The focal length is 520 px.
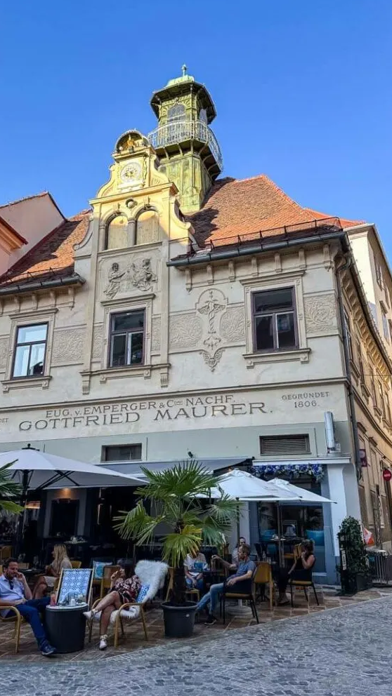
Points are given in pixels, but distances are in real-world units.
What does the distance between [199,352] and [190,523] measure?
7.17 meters

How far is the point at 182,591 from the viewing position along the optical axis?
7212 millimetres

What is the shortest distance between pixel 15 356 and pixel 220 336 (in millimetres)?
6596

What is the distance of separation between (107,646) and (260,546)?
557cm

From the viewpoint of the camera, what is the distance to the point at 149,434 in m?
13.9

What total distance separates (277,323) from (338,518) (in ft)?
16.5

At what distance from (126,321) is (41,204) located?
8400mm

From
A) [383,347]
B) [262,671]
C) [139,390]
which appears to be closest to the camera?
[262,671]

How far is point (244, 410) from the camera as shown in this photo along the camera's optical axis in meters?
13.3

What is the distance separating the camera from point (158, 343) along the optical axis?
48.1 ft

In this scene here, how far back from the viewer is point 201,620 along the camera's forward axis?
8208mm

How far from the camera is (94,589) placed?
10368 millimetres

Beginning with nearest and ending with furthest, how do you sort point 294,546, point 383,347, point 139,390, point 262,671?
point 262,671 → point 294,546 → point 139,390 → point 383,347

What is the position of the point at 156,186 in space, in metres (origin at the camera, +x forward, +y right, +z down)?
(16.39, -1.24, -5.06)

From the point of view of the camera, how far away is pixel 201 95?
23.4 meters

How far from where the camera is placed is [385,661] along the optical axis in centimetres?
591

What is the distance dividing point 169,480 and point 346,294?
31.8 ft

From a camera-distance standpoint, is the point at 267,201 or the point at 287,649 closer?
the point at 287,649

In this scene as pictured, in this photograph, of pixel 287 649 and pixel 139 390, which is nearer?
pixel 287 649

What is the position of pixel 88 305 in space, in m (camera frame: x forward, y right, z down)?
(15.70, -3.23, -1.28)

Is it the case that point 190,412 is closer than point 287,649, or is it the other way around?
point 287,649

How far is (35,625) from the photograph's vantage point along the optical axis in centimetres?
639

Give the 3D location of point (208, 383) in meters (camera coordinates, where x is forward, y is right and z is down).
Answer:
(13.77, 0.32, 0.93)
